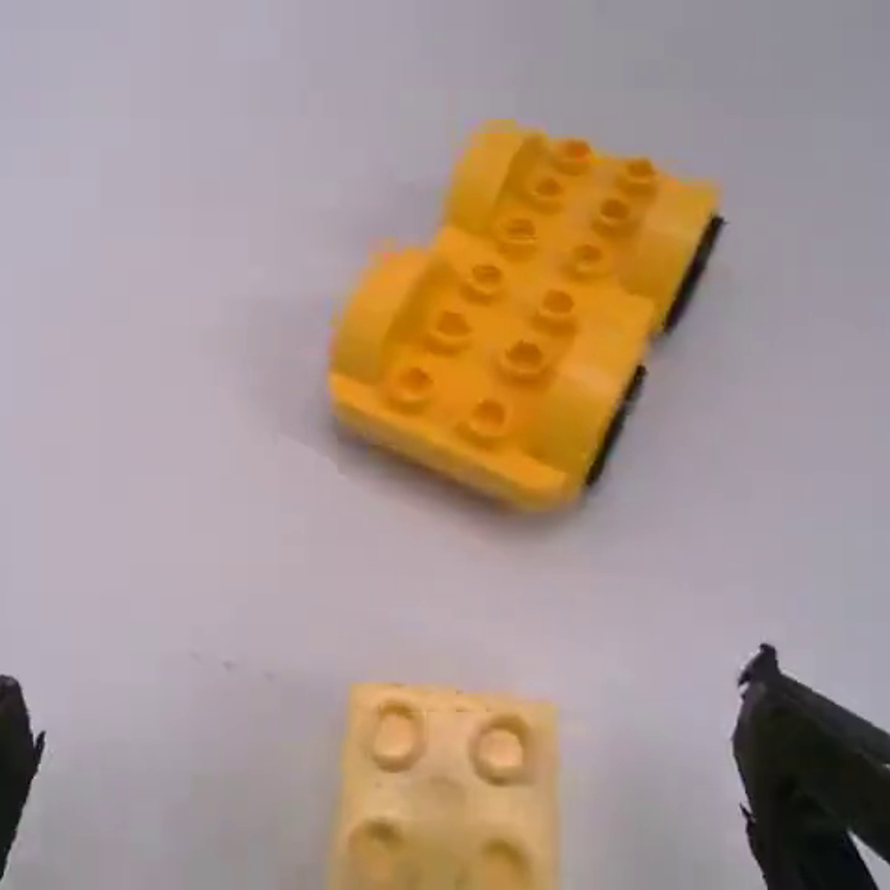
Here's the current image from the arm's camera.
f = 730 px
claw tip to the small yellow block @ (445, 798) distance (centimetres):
1.9
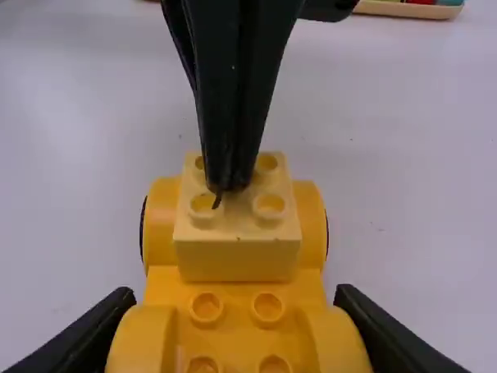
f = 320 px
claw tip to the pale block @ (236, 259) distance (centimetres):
1.7
